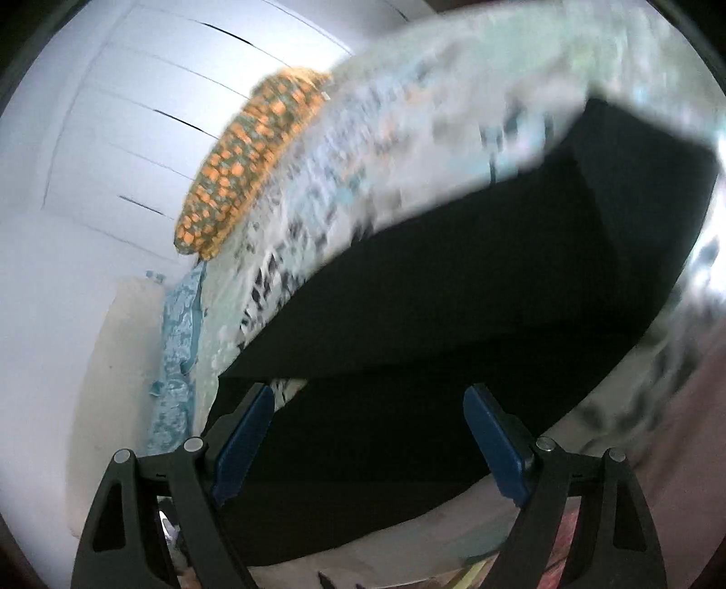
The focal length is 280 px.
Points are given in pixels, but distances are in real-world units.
Work out how far pixel 428,161 is from pixel 562,195.
Answer: I get 17.2 centimeters.
Can you tell how far pixel 199,421 is from the camera?
Answer: I'd estimate 70.1 centimeters.
depth of pixel 562,195
Answer: Maybe 13.6 centimeters.
